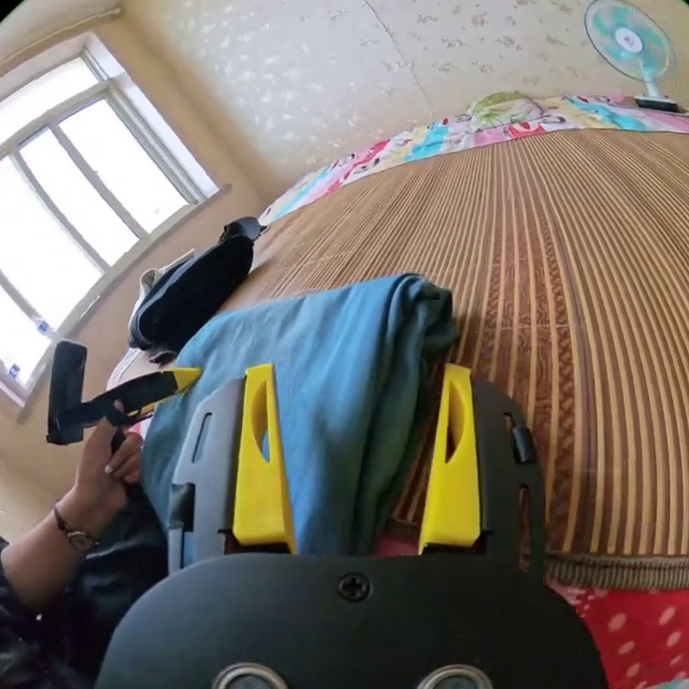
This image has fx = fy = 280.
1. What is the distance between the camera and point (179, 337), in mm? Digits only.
559
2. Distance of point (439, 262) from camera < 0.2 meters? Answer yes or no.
no
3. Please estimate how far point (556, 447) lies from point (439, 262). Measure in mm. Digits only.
227
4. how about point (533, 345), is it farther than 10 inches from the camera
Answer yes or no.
no
